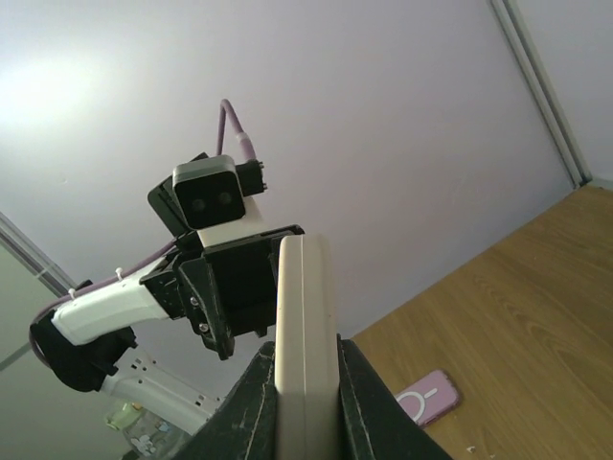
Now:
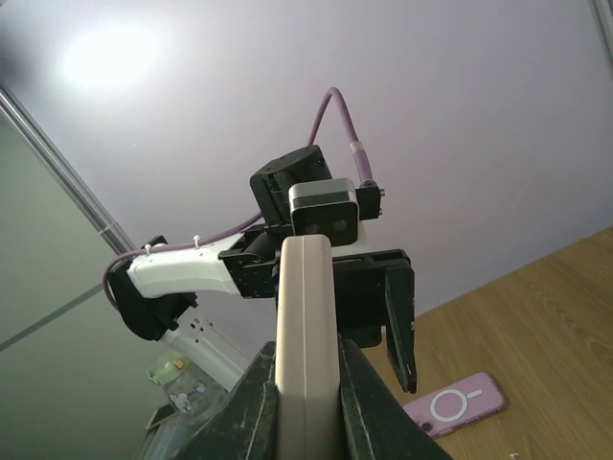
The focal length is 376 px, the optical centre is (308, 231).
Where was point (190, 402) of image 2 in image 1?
[153, 443]
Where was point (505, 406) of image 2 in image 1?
[459, 401]
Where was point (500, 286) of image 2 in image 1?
[448, 283]
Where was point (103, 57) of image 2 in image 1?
[22, 93]
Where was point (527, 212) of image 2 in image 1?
[465, 209]
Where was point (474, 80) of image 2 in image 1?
[398, 88]
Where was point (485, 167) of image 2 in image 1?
[420, 170]
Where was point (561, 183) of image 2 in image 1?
[492, 178]
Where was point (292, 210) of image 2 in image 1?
moved
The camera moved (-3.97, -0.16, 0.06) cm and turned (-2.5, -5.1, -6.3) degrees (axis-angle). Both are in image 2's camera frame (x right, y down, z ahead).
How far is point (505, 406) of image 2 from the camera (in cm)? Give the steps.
In image 1: (459, 401)
Lens distortion: small
With the camera's turn undone = (459, 401) rotated by (2.5, 5.1, 6.3) degrees = (476, 405)
Disparity in x = 476 - 505 = -29 px
Pixels from centre = 476 - 308 = 168 px
Depth = (focal length × move right - pixels from centre × move ahead) / disparity = (376 × (-3.97) - 168 × 0.06) / (-29) = (-1492.72 - 10.08) / (-29) = -1502.8 / (-29) = 51.8 cm
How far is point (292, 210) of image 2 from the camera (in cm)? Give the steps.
In image 1: it moved, so can't triangulate
Estimated depth ≈ 23.3 cm
